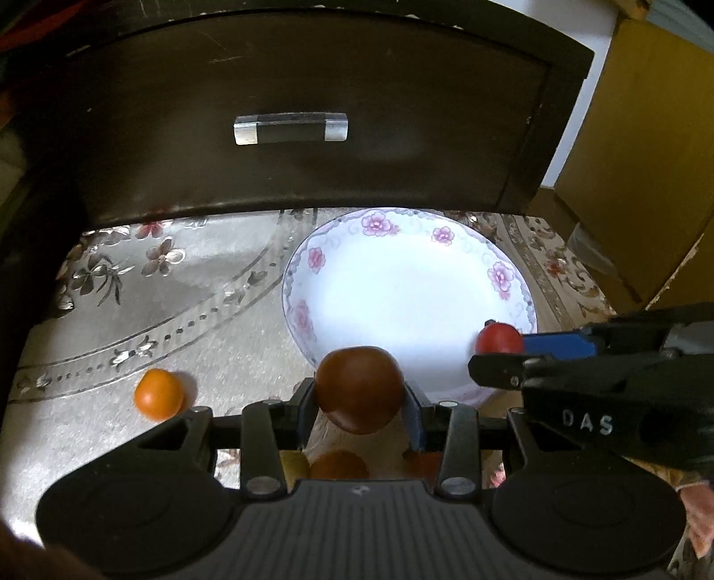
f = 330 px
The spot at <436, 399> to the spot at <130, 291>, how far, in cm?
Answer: 25.4cm
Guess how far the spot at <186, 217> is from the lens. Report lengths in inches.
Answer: 11.2in
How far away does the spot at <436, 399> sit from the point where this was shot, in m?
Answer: 0.193m
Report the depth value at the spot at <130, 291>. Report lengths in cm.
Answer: 23.2cm
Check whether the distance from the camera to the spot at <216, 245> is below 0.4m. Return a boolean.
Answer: true
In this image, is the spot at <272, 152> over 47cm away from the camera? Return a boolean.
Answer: false
